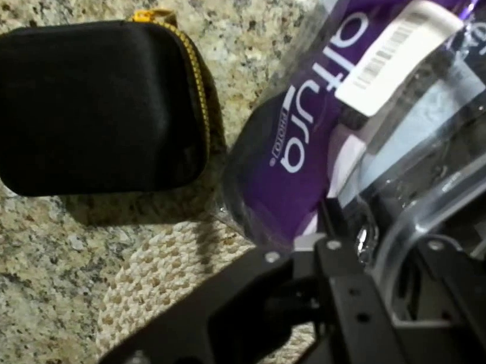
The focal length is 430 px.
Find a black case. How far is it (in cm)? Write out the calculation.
Position in the image: (85, 91)
Opposite edges: (78, 25), (92, 192)
Apparent size = sqrt((92 - 78)**2 + (192 - 25)**2) = 168 px
Actual size ~ 9.2 cm
Depth = focal length * actual size / apparent size = 430 * 9.2 / 168 = 23.5 cm
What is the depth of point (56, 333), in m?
0.38
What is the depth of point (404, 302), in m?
0.14
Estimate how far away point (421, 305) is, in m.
0.13
